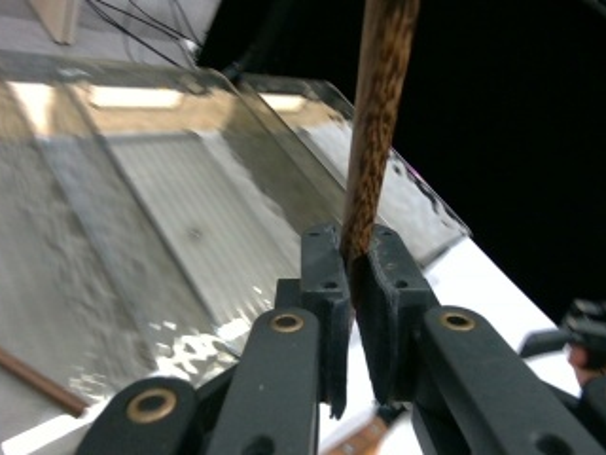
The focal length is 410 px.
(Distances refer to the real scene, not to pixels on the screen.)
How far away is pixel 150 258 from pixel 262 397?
21.8 centimetres

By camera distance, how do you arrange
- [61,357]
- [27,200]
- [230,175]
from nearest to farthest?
[61,357] < [27,200] < [230,175]

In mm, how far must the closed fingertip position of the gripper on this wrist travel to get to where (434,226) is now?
387

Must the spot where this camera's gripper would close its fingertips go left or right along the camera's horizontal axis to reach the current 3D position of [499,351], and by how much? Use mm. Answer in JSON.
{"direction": "right", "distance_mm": 17}

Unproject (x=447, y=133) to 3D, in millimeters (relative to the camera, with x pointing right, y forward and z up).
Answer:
(366, 1027, 237)

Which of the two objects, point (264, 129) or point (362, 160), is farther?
point (264, 129)

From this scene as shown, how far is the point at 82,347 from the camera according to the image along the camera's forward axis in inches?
9.82

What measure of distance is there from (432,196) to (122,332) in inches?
14.38

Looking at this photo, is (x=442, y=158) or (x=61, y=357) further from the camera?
(x=442, y=158)

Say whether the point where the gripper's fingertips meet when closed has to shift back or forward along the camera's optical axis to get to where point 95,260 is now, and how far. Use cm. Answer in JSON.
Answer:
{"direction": "forward", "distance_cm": 10.4}

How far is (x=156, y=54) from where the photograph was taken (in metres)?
1.75

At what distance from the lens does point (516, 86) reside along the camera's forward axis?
0.91m

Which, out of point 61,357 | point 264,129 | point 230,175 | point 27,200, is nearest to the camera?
point 61,357

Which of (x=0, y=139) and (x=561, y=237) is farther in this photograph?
(x=561, y=237)

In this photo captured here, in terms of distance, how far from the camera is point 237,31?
148.3 centimetres

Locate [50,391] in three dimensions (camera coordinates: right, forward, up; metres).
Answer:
(-0.138, 0.226, -0.089)

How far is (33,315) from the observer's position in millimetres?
249

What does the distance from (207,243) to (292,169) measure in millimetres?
99

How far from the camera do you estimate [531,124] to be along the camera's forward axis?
0.91m

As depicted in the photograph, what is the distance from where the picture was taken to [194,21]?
185.7 cm

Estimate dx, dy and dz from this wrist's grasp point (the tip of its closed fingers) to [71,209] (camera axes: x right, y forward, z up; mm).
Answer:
(-139, 113, 17)

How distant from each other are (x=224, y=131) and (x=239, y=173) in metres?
0.05

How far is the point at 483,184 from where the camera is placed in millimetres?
1001

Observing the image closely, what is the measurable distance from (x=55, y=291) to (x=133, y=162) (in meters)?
0.15

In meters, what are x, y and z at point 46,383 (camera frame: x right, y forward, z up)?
(-0.140, 0.226, -0.086)

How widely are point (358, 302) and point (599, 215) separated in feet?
3.30

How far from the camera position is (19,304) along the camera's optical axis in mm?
250
